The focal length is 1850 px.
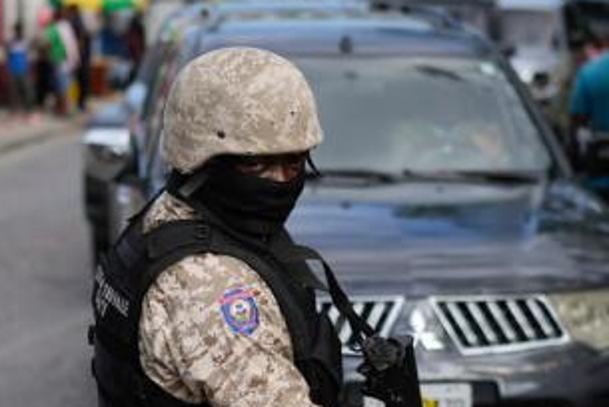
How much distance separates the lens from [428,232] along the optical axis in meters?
6.06

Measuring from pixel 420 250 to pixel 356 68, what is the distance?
5.07ft

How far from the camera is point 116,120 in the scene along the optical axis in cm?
1055

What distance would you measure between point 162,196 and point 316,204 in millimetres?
3067

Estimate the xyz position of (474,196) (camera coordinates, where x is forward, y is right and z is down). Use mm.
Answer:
(6551, 601, -25)

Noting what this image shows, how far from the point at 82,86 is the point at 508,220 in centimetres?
2124

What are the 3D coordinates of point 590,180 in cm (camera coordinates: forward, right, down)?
(793, 123, -10)

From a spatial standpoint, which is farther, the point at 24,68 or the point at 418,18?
the point at 24,68

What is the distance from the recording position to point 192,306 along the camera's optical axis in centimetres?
303

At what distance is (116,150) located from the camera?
973 cm

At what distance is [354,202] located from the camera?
21.0 feet

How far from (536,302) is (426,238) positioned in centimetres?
48

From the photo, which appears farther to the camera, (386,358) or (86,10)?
(86,10)

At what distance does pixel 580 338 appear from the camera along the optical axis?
5.67 metres

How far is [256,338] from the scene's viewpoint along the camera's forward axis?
3.03m

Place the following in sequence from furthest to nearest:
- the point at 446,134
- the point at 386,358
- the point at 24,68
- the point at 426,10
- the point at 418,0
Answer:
the point at 24,68 > the point at 418,0 > the point at 426,10 > the point at 446,134 > the point at 386,358

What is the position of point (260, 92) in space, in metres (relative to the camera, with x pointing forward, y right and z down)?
(3.12, -0.07, -0.18)

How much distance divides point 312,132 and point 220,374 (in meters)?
0.46

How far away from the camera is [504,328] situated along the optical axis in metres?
5.64

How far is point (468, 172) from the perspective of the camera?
6.84 m

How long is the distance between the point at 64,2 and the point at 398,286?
2375 centimetres

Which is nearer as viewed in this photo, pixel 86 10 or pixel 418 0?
pixel 418 0

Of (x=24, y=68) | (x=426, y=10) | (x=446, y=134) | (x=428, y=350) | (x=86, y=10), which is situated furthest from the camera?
(x=86, y=10)
